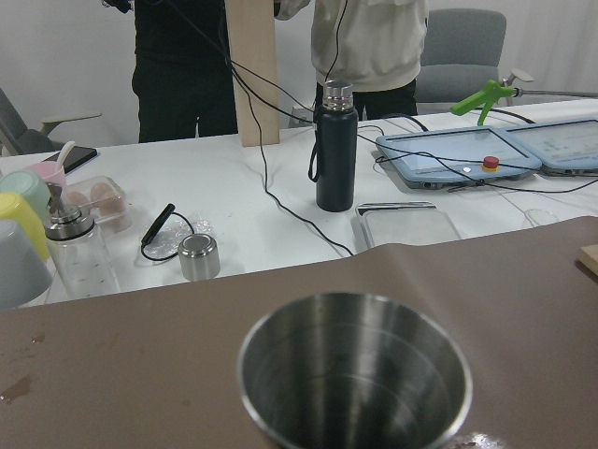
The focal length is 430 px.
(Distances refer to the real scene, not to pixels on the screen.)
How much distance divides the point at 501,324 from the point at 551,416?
100 millimetres

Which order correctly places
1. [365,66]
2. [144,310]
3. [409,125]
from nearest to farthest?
[144,310] → [409,125] → [365,66]

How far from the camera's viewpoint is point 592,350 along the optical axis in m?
0.403

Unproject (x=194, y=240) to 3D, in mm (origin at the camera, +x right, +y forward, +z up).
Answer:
(-153, 635, -20)

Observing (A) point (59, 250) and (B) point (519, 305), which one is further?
(A) point (59, 250)

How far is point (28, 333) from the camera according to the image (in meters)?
0.424

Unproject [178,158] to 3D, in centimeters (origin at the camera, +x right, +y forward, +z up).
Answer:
(-27.7, 100.1, 15.8)

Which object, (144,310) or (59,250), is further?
(59,250)

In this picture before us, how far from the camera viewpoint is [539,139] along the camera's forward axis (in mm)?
1005

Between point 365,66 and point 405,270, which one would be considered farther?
point 365,66

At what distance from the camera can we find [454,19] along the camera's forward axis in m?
2.044

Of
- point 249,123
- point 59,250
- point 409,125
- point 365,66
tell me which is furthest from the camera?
point 365,66

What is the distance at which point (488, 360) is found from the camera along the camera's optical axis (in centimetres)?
39.5

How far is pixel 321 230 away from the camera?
2.472 ft

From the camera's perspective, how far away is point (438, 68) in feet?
6.960

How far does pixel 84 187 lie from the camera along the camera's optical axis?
756mm

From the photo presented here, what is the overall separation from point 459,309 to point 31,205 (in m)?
0.524

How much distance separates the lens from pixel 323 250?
70.8cm

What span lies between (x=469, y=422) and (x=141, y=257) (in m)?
0.529

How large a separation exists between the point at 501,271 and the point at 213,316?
326 mm

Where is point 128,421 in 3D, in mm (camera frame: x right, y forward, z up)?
(-137, 348, -156)

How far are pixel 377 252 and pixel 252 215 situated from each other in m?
0.337

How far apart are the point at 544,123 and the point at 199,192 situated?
86.0 cm
